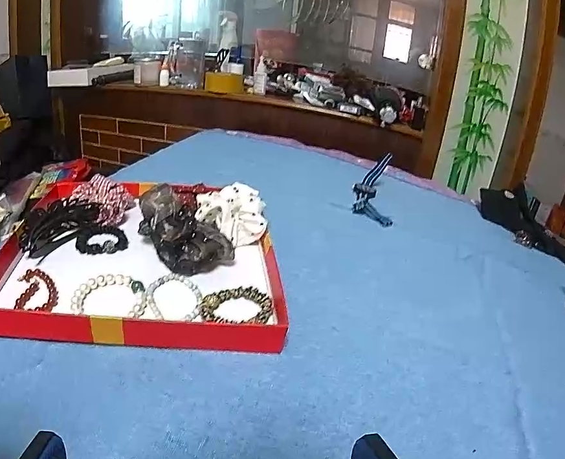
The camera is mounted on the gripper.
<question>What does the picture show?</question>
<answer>A red-rimmed box of bracelets, scrunchies and hair ties sits on a blue cloth, with a small dark blue striped item further back and a cluttered wooden shelf behind.</answer>
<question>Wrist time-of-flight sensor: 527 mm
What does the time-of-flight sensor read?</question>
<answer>The time-of-flight sensor reads 527 mm.</answer>
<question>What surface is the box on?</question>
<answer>A blue cloth-covered table</answer>
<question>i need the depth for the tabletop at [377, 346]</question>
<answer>33.6cm</answer>
